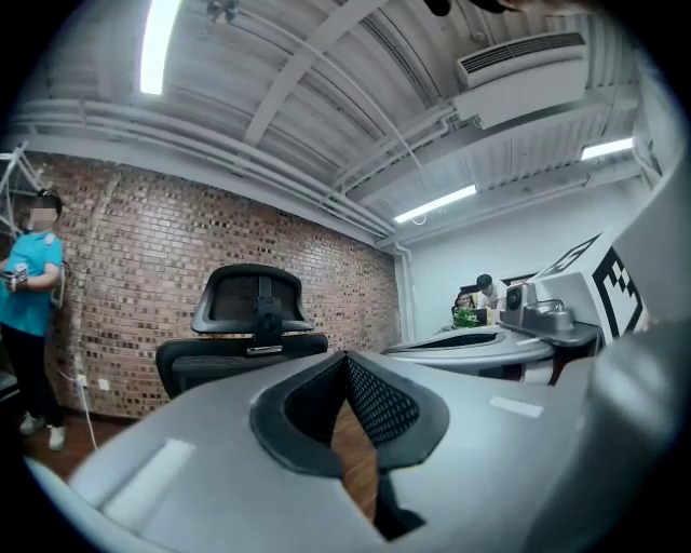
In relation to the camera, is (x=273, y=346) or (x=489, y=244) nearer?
(x=273, y=346)

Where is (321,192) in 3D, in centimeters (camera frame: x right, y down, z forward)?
(-32.5, -107.2, 198.9)

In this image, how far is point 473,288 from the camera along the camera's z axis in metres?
2.50

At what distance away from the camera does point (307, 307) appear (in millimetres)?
1918

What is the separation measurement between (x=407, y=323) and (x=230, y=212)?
3.46 metres

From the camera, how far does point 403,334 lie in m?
3.35

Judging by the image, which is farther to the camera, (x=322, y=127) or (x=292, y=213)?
(x=292, y=213)

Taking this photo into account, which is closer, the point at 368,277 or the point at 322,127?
the point at 322,127

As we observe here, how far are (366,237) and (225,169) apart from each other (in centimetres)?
249.0

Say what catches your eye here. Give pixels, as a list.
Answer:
- chair (254,324)

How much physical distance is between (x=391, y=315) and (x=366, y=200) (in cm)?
227.4

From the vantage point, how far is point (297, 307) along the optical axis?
51.8cm

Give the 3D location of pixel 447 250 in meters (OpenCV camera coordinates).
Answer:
(2.006, -0.484, 2.899)

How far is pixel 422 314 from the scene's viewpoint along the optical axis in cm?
303.6

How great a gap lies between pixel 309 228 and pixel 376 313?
6.099ft

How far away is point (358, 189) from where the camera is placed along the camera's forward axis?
7.597 feet

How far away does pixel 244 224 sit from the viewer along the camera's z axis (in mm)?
1534

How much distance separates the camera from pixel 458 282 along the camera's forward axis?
2711 mm
